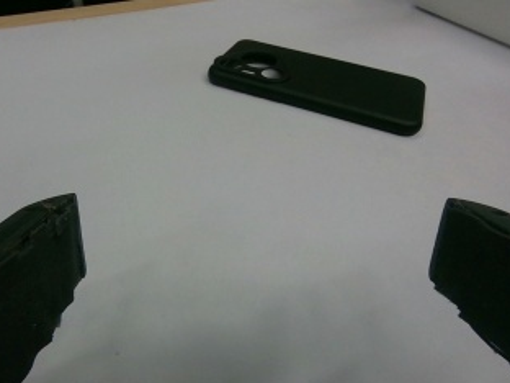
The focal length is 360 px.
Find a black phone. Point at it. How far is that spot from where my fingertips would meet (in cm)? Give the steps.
Where the fingertips would meet: pixel (254, 220), depth ≈ 11.4 cm
Black phone: pixel (319, 84), depth ≈ 27.3 cm
Ahead = object depth − fingertip depth = 27.3 − 11.4 = 15.9 cm
Right of the fingertips ≈ 6.4 cm
Down from the fingertips ≈ -9.4 cm
Total distance = √(ahead² + right² + down²) = √(15.9² + 6.4² + (-9.4)²) = 19.5 cm
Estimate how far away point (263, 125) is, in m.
0.250
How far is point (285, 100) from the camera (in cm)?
26.7
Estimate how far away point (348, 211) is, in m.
0.196
